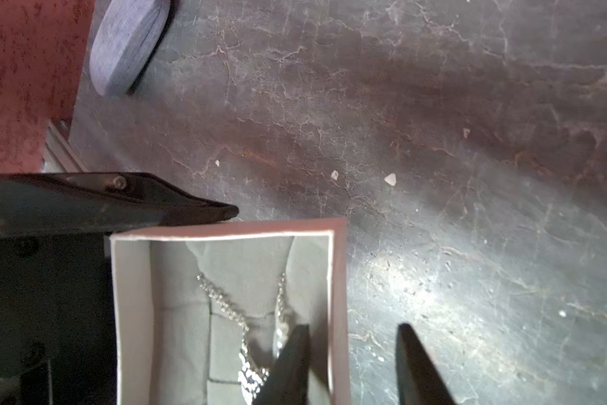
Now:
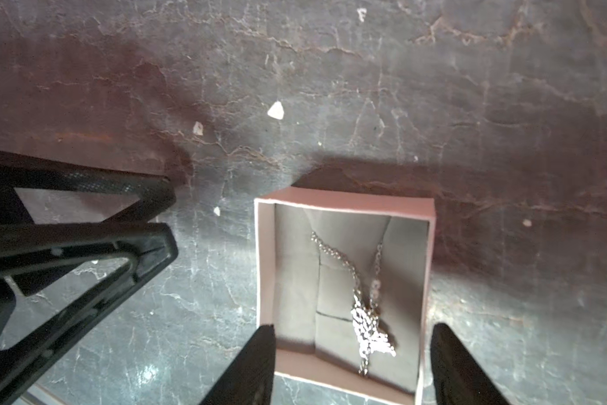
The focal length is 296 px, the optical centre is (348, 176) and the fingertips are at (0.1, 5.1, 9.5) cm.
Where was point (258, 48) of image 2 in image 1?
[387, 135]
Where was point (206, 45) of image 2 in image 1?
[352, 123]
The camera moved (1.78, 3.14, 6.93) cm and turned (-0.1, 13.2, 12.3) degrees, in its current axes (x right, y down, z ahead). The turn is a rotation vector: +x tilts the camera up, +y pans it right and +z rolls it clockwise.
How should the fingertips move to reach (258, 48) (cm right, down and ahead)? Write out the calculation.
Same point in image 1: (387, 135)
Lens distortion: small
Corrected for the turn = (387, 135) rotated by (0.1, -13.2, -12.3) degrees = (309, 134)
Parallax in y = 134 - 48 = 86 px
Pixels from centre = 134 - 176 = -42 px
Depth = (focal length · move down - pixels from centre · move ahead) / parallax = (296 · 3.14 - (-42) · 6.93) / 86 = (929.44 - (-291.06)) / 86 = 1220.5 / 86 = 14.2 cm
Right of the camera ≈ -4.3 cm
Down from the camera ≈ -5.7 cm
From the fingertips = (right, down, depth) - fingertips = (-4.3, -5.7, 14.2) - (0.1, 5.1, 9.5) = (-4.4, -10.8, 4.7) cm
Is that point where the fingertips would close? no
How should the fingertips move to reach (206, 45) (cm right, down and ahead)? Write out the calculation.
Same point in image 1: (352, 123)
Lens distortion: small
Corrected for the turn = (352, 123) rotated by (0.1, -13.2, -12.3) degrees = (271, 129)
Parallax in y = 129 - 45 = 84 px
Pixels from centre = 129 - 176 = -47 px
Depth = (focal length · move down - pixels from centre · move ahead) / parallax = (296 · 3.14 - (-47) · 6.93) / 84 = (929.44 - (-325.71)) / 84 = 1255.15 / 84 = 14.9 cm
Right of the camera ≈ -7.2 cm
Down from the camera ≈ -6.2 cm
From the fingertips = (right, down, depth) - fingertips = (-7.2, -6.2, 14.9) - (0.1, 5.1, 9.5) = (-7.3, -11.3, 5.4) cm
Is that point where the fingertips would close? no
